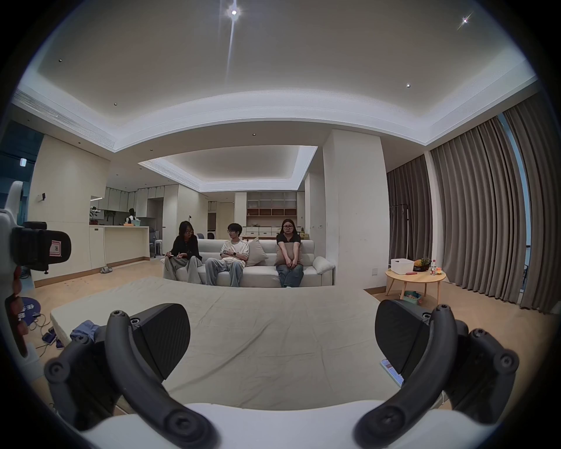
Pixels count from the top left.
Question: What's the depth to the spot at (200, 87)? [feet] Answer in JSON.
Answer: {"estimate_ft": 4.8}

Question: What's the depth to the spot at (263, 250)? [feet] Answer in JSON.
Answer: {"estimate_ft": 8.9}

Question: What's the depth to the spot at (290, 94)? [feet] Answer in JSON.
Answer: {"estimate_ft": 5.8}

Question: What's the depth to the spot at (238, 104)? [feet] Answer in JSON.
Answer: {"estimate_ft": 6.1}

